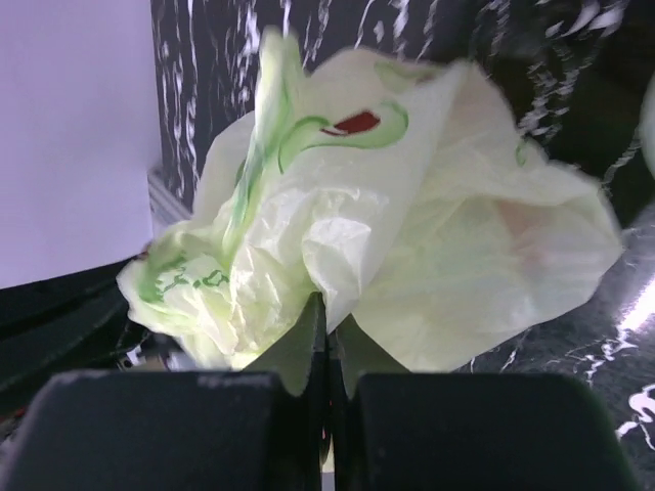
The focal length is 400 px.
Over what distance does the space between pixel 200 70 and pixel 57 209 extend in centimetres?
36.2

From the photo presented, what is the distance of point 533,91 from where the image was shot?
0.757 feet

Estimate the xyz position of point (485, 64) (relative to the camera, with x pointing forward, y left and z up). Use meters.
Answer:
(0.246, -0.095, 0.114)

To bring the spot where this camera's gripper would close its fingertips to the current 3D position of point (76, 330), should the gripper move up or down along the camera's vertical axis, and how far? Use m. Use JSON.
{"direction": "down", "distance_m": 0.024}

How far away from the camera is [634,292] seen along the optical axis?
22.5 cm

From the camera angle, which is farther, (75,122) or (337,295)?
(75,122)

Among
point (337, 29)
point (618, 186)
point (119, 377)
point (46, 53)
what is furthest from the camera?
point (46, 53)

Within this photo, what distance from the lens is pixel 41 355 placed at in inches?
7.82

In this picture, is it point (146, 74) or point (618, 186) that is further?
point (146, 74)

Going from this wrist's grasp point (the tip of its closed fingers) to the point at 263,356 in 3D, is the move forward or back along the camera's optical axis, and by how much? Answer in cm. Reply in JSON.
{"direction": "back", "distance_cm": 6.2}

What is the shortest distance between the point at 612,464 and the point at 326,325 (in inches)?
3.23

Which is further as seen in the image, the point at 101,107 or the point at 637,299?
the point at 101,107

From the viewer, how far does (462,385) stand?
0.033 m

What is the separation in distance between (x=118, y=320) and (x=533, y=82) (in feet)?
0.916

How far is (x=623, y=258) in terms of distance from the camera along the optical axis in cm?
22.3

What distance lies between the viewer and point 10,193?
0.589 m

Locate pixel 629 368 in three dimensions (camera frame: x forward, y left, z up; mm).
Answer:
(238, -179, -71)

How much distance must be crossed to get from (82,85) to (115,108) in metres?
0.055

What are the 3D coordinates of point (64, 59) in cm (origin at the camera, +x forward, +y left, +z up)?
(54.3, 36.6, 26.1)

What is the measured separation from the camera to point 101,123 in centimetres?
61.9

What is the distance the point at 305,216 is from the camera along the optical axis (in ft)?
0.440

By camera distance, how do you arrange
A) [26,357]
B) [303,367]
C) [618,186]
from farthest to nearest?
[618,186], [26,357], [303,367]

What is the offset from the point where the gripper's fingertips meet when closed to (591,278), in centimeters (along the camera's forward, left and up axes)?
(5.3, -13.4, 0.5)

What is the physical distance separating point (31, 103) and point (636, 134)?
679 millimetres

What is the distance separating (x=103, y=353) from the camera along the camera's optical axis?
235 millimetres

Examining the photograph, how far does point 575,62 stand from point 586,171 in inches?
2.30

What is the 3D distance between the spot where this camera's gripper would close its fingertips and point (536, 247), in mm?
119
